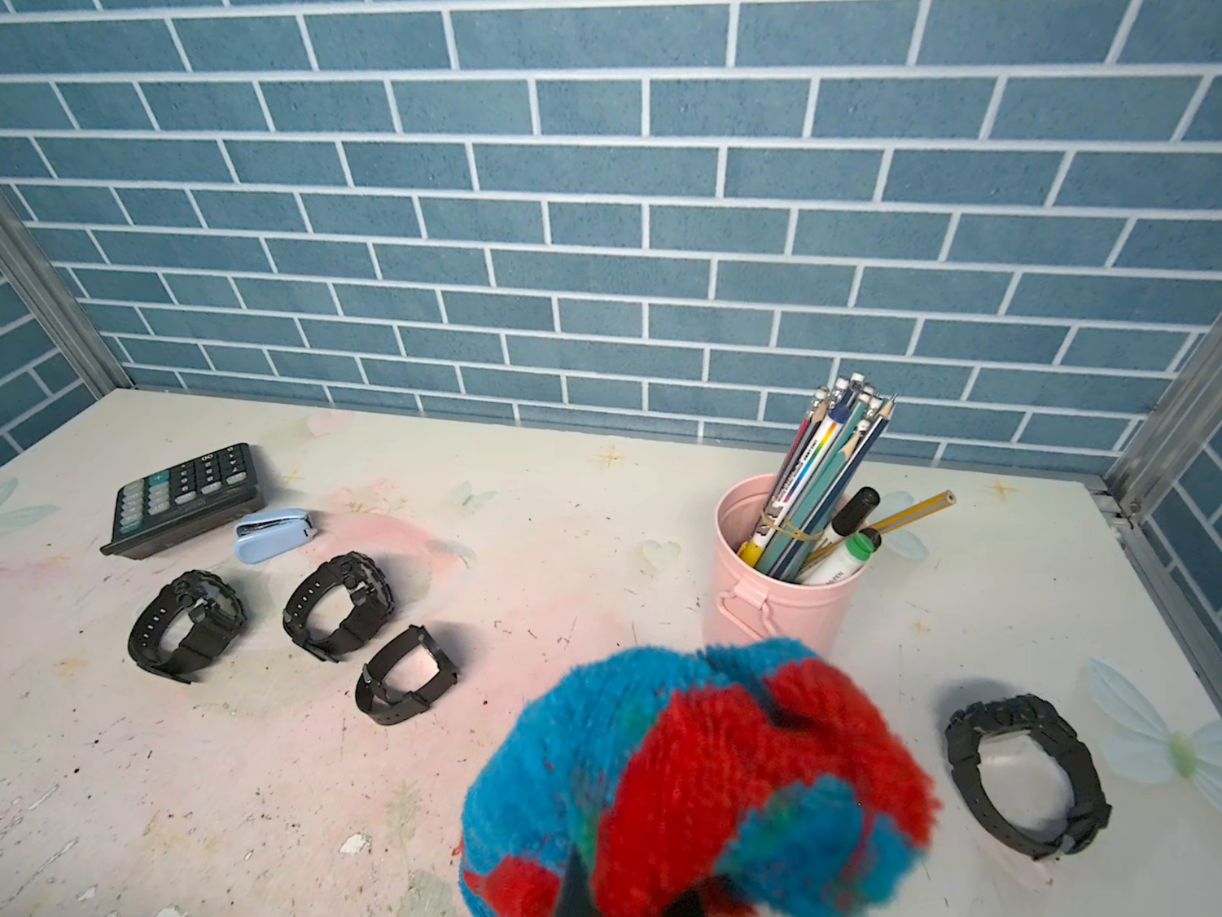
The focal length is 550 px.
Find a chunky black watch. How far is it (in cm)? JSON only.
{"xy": [1022, 714], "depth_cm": 32.5}
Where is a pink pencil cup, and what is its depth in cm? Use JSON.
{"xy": [761, 608], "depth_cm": 32.6}
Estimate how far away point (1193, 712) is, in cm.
37.8
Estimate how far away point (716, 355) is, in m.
0.560
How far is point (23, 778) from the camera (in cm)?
36.2
